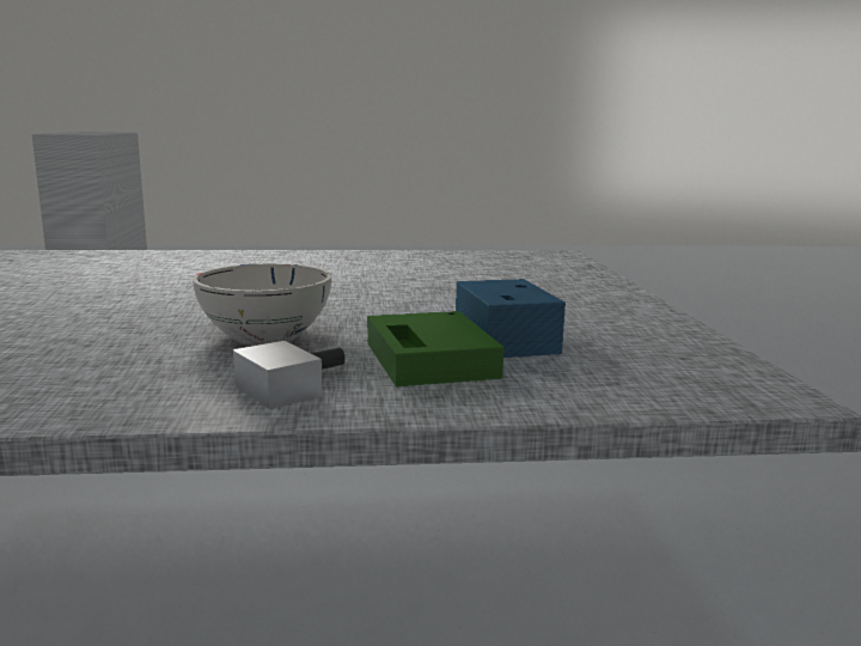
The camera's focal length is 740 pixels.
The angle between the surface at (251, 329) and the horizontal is 52°.
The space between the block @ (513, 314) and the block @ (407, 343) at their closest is 6 mm.
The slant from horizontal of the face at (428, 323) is 0°.
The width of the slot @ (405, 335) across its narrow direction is 21 mm.
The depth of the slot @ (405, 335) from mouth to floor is 15 mm.
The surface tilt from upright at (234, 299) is 8°.
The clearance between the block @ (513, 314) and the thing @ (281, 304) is 137 mm.
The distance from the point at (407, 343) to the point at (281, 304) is 125 mm.
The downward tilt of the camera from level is 15°.
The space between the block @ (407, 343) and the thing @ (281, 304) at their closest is 45 mm.
